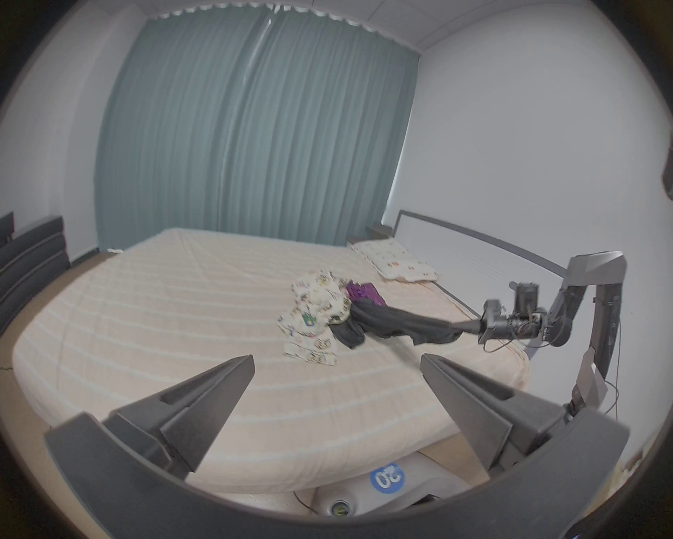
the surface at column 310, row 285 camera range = 69.6 centimeters
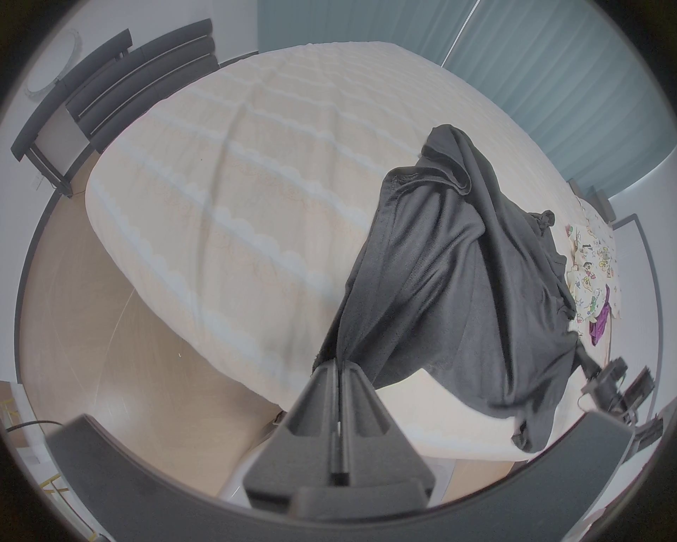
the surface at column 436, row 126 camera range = 26.2 centimeters
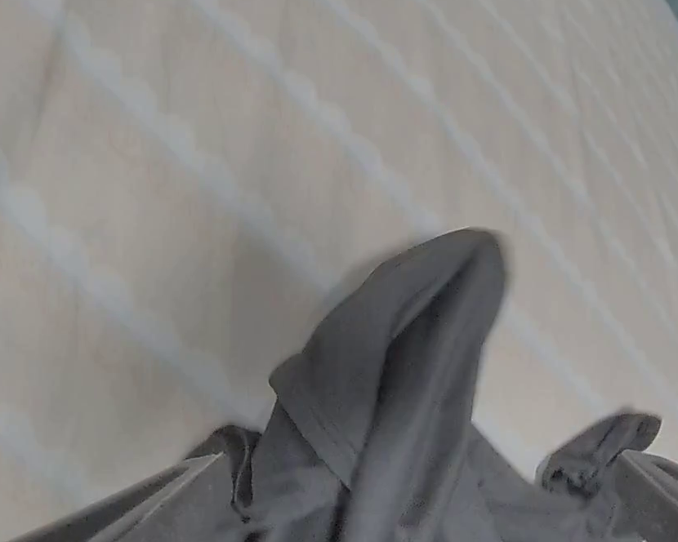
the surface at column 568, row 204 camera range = 33.9 centimeters
